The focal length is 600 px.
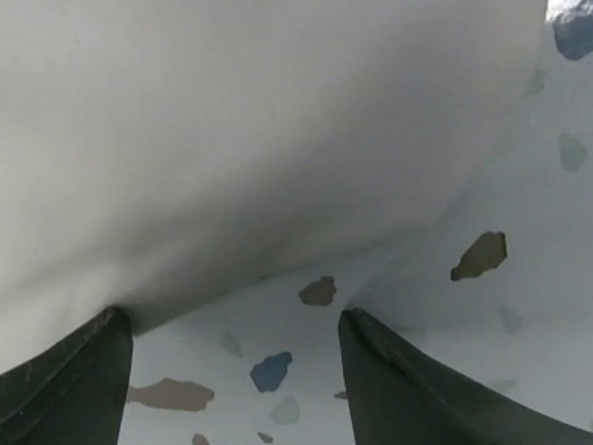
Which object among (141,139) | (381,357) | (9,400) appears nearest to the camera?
(9,400)

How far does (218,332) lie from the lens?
156mm

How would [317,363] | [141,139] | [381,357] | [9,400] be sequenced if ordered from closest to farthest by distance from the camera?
[9,400]
[381,357]
[141,139]
[317,363]

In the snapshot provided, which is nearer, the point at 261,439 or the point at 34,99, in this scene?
the point at 34,99

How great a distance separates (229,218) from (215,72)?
34mm

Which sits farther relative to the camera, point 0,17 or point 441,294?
point 441,294

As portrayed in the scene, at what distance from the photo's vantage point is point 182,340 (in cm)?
15.8

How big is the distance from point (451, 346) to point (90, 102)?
0.104 m

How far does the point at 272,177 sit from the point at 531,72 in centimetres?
5.6

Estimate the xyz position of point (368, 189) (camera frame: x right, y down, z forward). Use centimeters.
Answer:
(1.5, -0.7, 13.5)

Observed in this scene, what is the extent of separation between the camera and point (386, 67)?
12.3 centimetres

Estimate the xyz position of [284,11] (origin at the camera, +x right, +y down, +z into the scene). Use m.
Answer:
(-0.003, -0.041, 0.119)

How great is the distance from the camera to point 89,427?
0.104 m

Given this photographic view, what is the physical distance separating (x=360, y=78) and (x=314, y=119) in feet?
0.041

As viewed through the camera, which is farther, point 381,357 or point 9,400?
point 381,357

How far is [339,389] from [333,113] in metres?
0.076

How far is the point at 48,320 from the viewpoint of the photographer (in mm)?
158

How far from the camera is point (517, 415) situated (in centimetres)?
8.4

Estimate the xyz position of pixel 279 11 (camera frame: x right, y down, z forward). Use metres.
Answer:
(-0.004, -0.041, 0.119)

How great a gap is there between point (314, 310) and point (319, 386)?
0.025m

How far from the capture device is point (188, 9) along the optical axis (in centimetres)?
12.0

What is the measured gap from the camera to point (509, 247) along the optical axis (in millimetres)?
139

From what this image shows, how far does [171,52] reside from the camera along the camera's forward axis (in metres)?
0.124
